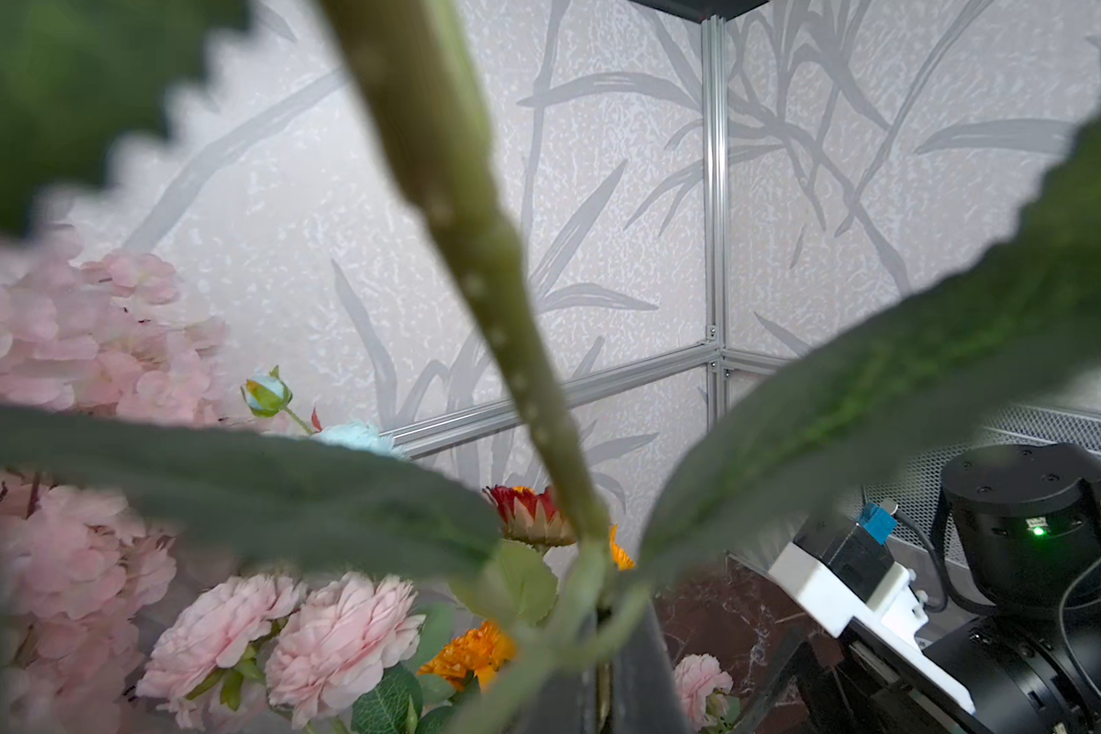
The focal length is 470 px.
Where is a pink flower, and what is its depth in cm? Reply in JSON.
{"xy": [352, 632], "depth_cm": 24.4}
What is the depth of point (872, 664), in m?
0.255
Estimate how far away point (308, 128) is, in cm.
49.9
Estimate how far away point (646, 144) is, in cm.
79.0
